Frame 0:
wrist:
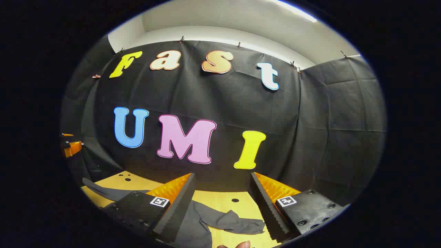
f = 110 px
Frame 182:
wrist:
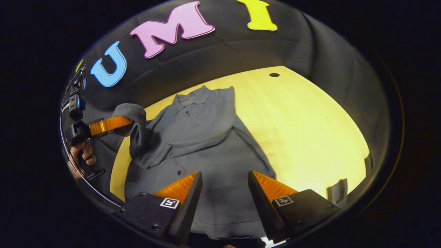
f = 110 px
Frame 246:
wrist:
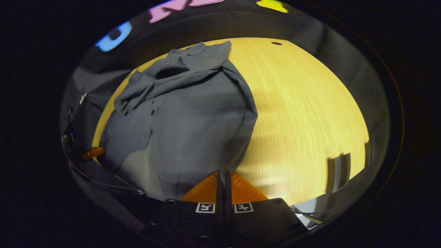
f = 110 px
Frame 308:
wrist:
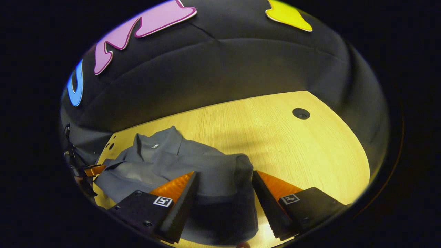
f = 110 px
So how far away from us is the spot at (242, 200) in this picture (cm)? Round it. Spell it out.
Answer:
twelve centimetres
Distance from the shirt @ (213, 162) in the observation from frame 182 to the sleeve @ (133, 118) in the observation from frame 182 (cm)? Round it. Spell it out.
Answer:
twenty-five centimetres
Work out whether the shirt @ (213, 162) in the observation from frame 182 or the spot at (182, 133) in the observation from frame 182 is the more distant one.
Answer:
the spot at (182, 133) in the observation from frame 182
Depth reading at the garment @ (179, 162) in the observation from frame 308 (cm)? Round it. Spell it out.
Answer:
twenty centimetres
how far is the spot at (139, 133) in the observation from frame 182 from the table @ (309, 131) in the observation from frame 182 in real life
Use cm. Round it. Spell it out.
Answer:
forty-seven centimetres
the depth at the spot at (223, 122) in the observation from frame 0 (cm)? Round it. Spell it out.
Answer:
sixty-seven centimetres
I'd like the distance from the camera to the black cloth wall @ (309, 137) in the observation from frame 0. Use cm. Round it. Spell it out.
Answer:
sixty centimetres
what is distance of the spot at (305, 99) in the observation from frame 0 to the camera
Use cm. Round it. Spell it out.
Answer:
seventy-four centimetres
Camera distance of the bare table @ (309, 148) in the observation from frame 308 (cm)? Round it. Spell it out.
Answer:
sixteen centimetres
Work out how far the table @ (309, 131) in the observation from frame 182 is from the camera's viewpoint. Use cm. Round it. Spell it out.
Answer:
twenty-two centimetres
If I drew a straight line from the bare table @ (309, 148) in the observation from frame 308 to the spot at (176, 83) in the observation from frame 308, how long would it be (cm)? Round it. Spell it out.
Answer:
thirty-seven centimetres
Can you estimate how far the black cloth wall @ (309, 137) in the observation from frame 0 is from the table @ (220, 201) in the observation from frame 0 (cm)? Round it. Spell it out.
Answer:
eighty-one centimetres
